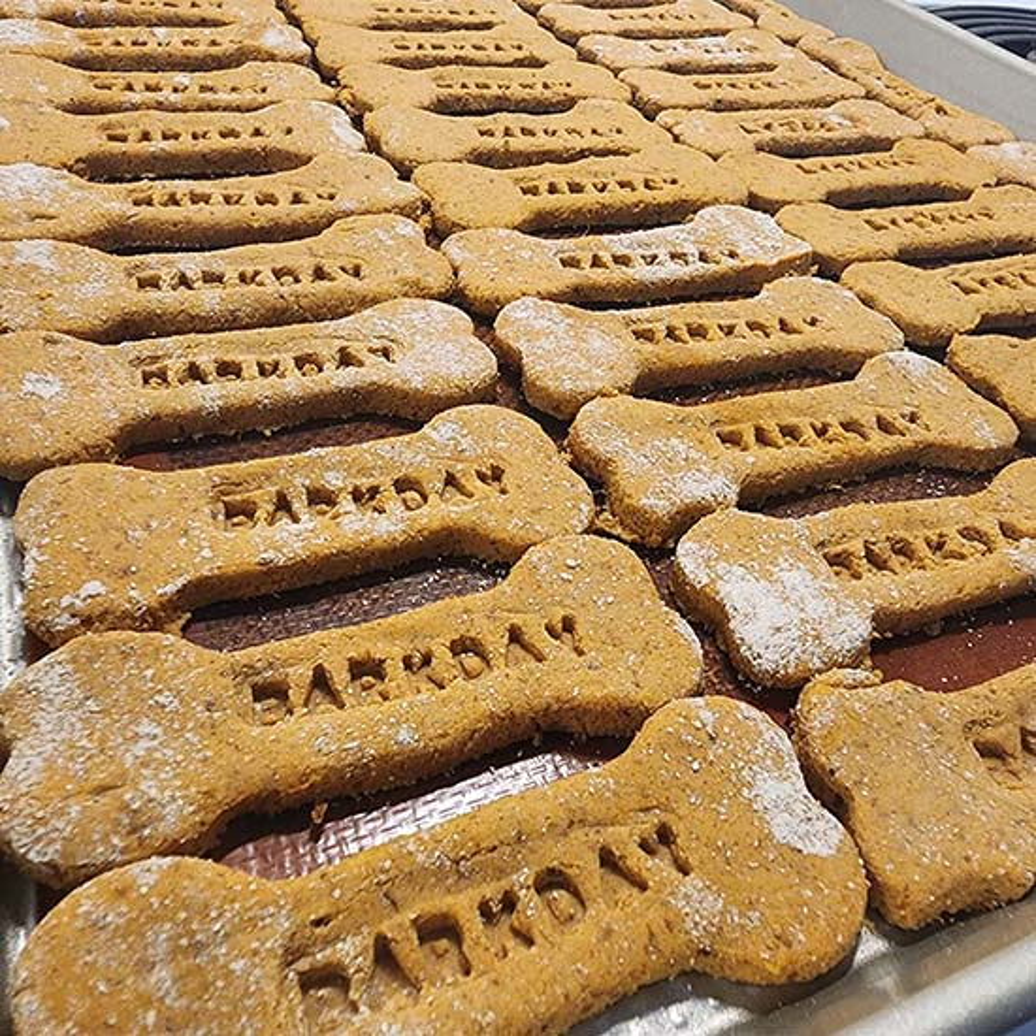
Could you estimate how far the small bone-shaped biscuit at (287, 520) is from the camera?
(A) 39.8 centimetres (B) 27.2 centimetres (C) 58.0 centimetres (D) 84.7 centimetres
(B) 27.2 centimetres
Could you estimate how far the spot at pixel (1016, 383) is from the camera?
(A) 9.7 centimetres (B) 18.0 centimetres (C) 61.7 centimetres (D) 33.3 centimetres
(D) 33.3 centimetres
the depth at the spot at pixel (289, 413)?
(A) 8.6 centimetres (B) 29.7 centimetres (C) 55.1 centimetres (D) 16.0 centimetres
(B) 29.7 centimetres
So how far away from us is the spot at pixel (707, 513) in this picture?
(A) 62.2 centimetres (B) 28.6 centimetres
(B) 28.6 centimetres
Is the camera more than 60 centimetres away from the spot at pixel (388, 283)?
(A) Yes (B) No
(B) No
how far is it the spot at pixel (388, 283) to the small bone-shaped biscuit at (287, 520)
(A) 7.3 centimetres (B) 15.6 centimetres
(A) 7.3 centimetres
